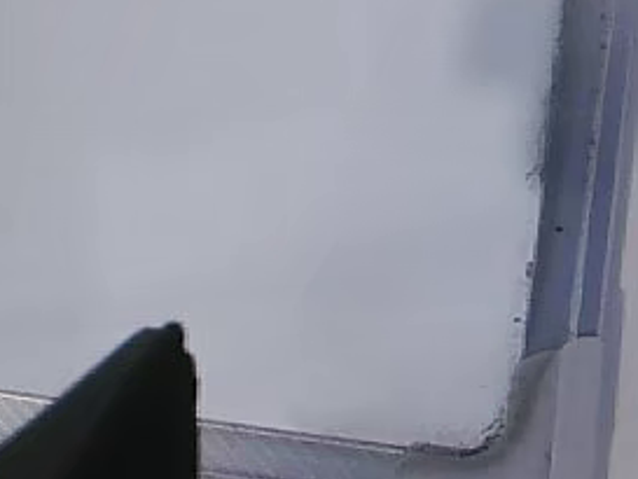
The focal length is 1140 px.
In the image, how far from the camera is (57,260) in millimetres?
289

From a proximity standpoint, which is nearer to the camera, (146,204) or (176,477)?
(176,477)

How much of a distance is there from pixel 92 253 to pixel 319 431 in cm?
7.0

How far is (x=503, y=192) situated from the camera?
0.270 m

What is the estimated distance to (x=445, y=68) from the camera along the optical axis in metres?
0.278

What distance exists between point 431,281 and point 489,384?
2.7 cm

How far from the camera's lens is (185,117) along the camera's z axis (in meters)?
0.289

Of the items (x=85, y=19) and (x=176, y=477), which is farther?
(x=85, y=19)

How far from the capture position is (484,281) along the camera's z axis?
0.876 ft

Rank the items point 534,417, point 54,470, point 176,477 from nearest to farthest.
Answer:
1. point 54,470
2. point 176,477
3. point 534,417

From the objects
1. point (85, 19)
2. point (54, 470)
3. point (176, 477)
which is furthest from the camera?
point (85, 19)

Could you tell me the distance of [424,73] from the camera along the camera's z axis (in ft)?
0.916

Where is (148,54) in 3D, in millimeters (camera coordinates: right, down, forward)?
(-42, -46, 294)

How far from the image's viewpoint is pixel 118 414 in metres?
0.103

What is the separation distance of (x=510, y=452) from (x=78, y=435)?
0.171 metres

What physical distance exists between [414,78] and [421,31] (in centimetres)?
1.2

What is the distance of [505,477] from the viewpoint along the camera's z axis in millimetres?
254

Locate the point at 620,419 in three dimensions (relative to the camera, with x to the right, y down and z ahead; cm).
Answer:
(6.8, 4.1, 25.8)

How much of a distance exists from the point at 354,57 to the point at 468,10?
0.101ft

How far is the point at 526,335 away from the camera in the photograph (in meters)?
0.262

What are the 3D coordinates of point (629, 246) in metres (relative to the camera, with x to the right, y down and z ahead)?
(0.073, 0.002, 0.263)

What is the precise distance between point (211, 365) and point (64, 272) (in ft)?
0.141
